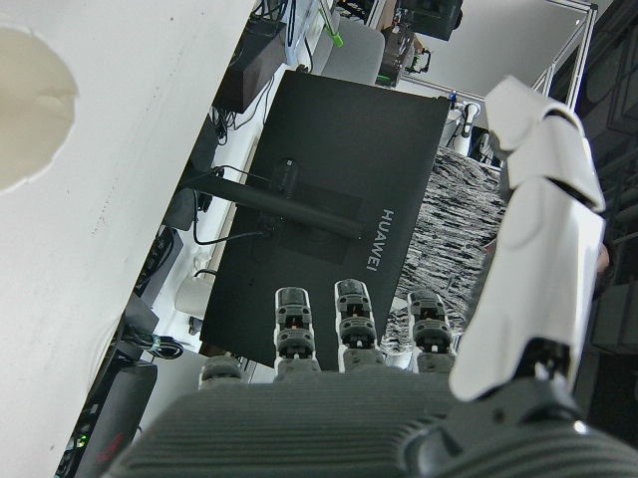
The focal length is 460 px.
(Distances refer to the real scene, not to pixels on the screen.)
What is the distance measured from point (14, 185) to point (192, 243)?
773mm

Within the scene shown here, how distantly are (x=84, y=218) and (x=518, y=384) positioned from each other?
0.458 m

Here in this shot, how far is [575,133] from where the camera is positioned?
0.121 metres

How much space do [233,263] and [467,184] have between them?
2.732 ft

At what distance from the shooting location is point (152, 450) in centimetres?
10.3

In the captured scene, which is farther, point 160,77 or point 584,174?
point 160,77

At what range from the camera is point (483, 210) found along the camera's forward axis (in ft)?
4.483

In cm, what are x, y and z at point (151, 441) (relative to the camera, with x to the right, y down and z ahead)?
(-3.9, 4.6, 10.6)

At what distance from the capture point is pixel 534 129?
0.122 m

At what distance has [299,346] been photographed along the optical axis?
0.682ft

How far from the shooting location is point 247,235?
0.772 m

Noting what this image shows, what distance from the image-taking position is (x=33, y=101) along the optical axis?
23.0cm

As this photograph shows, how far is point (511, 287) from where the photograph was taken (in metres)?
0.102

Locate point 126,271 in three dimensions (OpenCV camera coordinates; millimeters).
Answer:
(-238, 35, 568)

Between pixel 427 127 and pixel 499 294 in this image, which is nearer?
pixel 499 294

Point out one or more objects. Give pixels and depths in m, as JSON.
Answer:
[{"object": "white paper cup", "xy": [30, 100], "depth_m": 0.230}]

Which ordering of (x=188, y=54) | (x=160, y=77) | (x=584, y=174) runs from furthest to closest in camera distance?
1. (x=188, y=54)
2. (x=160, y=77)
3. (x=584, y=174)

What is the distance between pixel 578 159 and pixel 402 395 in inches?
2.86
